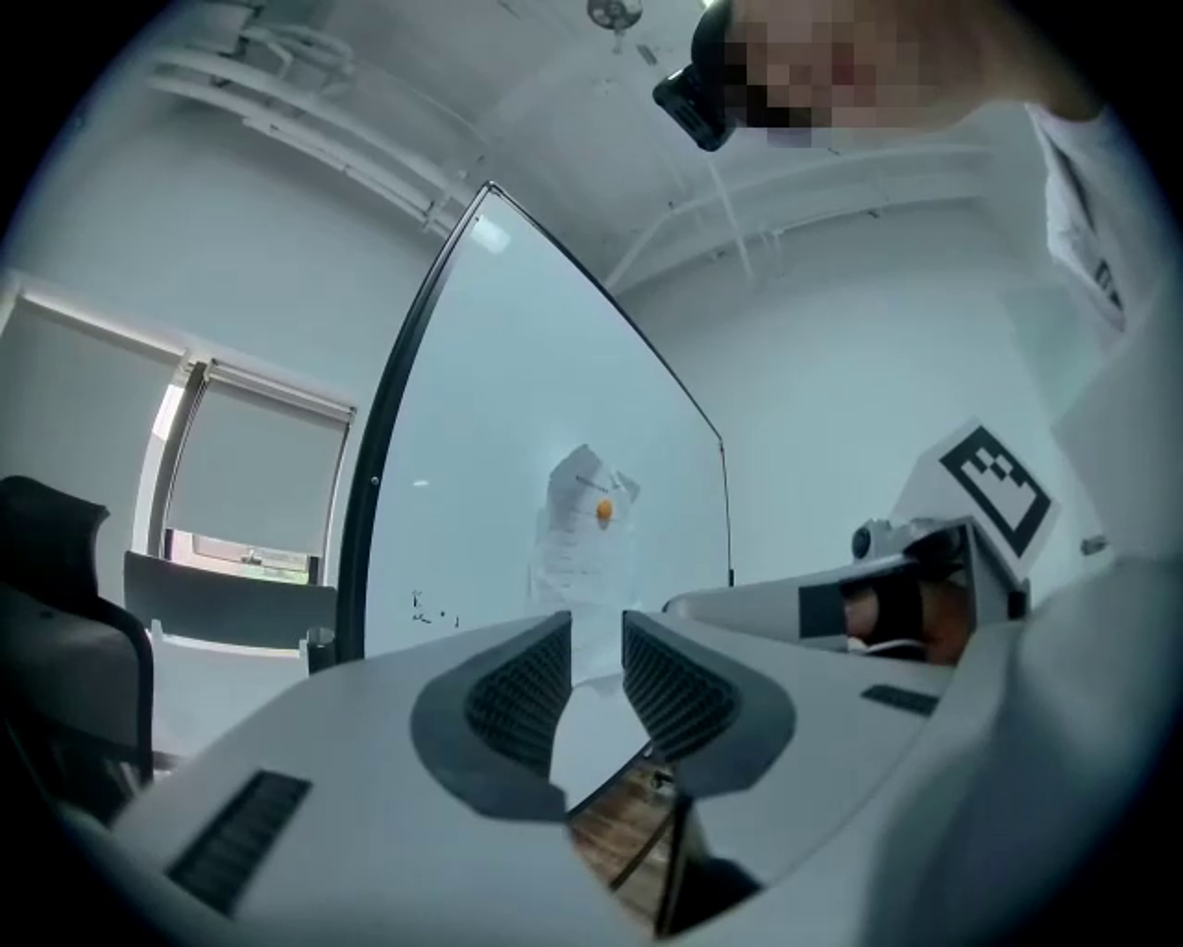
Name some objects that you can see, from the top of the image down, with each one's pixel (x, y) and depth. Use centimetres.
- whiteboard: [511, 357]; 29.5 cm
- white paper sheet: [583, 559]; 34.5 cm

